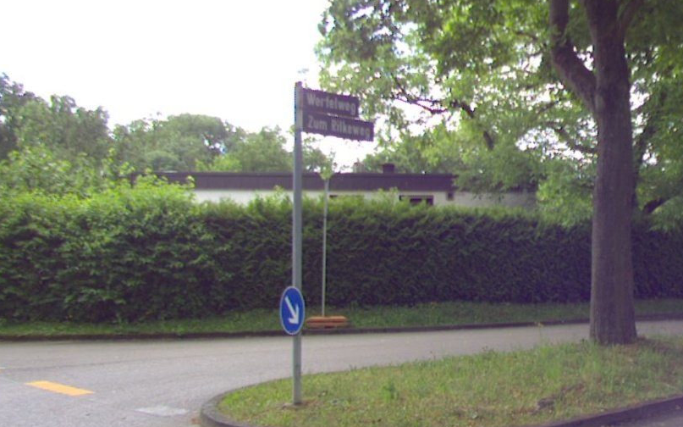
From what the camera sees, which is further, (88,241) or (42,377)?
(88,241)

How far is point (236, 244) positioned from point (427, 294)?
438 cm

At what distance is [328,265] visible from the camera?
741 inches

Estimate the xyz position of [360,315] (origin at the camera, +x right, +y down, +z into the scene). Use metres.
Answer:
(0.43, 2.16, 18.69)

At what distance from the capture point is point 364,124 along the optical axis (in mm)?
8118

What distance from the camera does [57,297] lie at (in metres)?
18.6

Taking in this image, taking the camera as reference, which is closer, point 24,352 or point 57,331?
point 24,352

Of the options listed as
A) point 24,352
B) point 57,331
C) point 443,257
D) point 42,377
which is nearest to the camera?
point 42,377

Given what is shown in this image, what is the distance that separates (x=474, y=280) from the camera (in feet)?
64.4

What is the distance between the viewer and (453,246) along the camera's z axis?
19442 millimetres

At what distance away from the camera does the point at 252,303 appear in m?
18.8

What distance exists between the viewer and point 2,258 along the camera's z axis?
18.8 meters

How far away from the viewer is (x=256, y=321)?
1828cm

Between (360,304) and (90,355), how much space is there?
6203mm

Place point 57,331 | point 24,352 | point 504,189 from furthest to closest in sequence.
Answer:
point 504,189
point 57,331
point 24,352

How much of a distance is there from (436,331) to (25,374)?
8.40 metres

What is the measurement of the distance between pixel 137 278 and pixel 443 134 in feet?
50.2

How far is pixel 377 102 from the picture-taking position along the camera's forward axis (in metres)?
26.0

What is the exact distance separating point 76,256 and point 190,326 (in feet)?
8.34

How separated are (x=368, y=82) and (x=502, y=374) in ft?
69.2

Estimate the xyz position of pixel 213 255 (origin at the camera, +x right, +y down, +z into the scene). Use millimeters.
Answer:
(-2562, 859, 18427)

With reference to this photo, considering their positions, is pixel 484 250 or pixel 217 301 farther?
pixel 484 250

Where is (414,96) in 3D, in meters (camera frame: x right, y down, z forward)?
(2.33, -3.59, 26.80)
